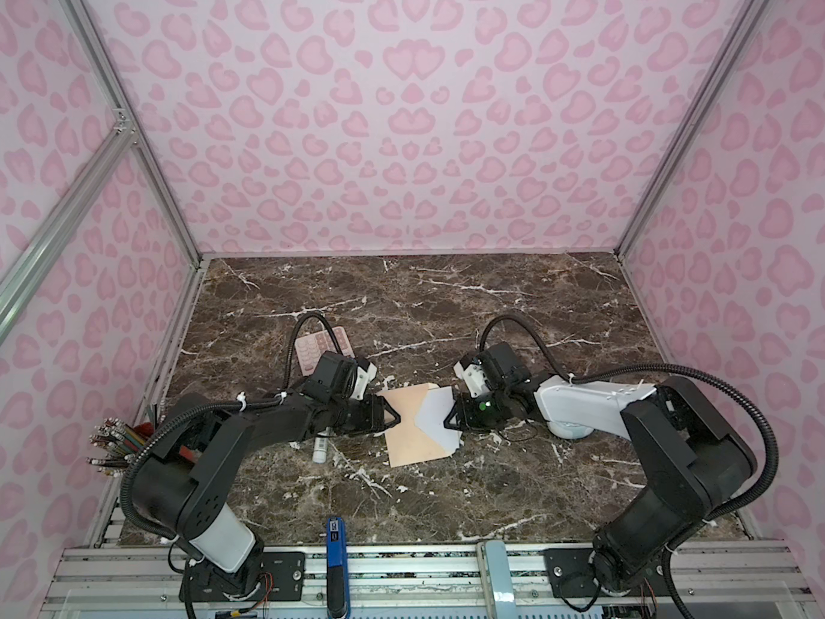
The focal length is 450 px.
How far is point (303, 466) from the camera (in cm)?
86.9
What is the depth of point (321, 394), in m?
0.746
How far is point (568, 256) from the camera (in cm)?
122.8
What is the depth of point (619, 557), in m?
0.639
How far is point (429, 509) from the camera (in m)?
0.819
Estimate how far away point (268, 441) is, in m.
0.592
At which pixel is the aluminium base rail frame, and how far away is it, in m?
(450, 586), 0.739 m
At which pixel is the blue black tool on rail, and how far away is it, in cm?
(338, 579), 72.3 cm
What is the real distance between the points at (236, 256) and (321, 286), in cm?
26.9
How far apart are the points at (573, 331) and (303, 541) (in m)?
0.740
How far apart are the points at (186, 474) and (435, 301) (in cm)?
75.9
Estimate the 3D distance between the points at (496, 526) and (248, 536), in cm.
43.2
